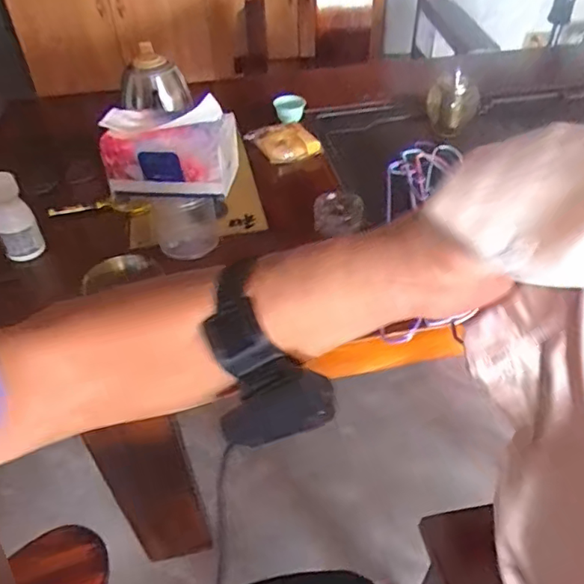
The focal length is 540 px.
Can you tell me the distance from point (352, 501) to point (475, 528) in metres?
0.55

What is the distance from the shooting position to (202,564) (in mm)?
1115

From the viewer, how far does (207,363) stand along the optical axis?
34.3cm

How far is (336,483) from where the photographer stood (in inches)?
47.97

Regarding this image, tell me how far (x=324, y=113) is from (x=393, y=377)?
2.121ft

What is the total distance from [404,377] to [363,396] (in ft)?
0.40

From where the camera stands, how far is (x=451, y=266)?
0.28 m

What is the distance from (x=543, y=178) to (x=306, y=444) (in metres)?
1.08

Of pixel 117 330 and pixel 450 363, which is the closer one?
pixel 117 330

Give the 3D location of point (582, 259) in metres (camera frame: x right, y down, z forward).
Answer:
(0.121, -0.014, 0.226)

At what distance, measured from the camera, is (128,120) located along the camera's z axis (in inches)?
25.22

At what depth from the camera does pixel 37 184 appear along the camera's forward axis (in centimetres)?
71.5

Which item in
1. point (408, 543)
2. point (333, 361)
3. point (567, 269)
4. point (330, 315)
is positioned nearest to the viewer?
point (567, 269)

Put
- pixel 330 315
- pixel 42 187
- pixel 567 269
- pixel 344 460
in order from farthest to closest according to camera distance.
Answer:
1. pixel 344 460
2. pixel 42 187
3. pixel 330 315
4. pixel 567 269

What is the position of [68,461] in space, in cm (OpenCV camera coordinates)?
(-48.7, 37.0, 118.2)

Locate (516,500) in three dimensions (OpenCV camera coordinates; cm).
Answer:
(17.0, 15.8, 40.8)

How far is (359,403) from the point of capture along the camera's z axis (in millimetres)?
1291

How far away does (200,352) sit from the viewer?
34.1 cm

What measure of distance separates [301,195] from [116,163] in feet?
1.30

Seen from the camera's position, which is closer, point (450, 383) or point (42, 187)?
point (42, 187)

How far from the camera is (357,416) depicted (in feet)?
4.19

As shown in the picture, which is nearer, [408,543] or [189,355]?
[189,355]

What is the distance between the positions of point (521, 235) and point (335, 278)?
0.11 meters
